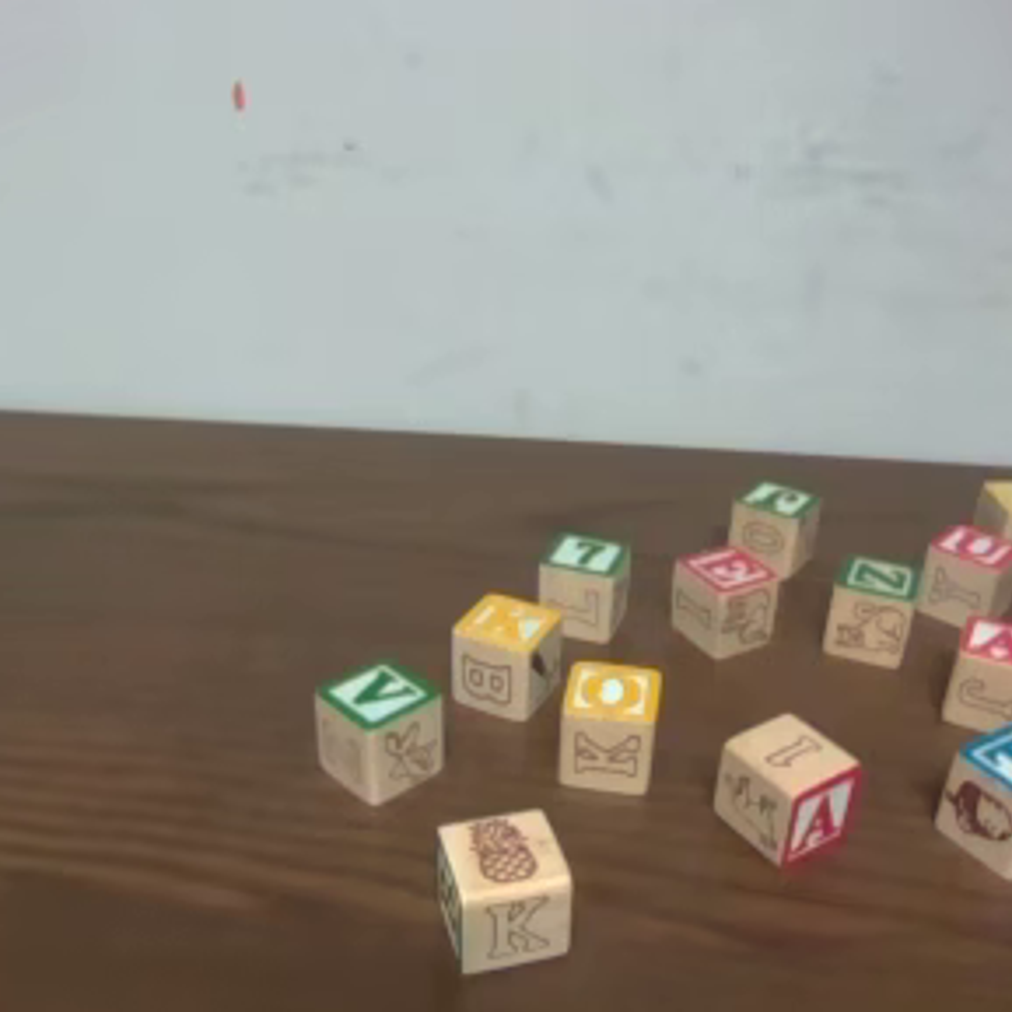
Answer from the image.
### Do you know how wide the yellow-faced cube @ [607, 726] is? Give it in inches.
1.1 inches or so.

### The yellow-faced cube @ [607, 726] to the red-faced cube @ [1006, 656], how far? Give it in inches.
approx 5.7 inches

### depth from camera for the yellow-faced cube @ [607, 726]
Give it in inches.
Approximately 14.1 inches.

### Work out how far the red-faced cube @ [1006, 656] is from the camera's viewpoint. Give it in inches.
15.4 inches.

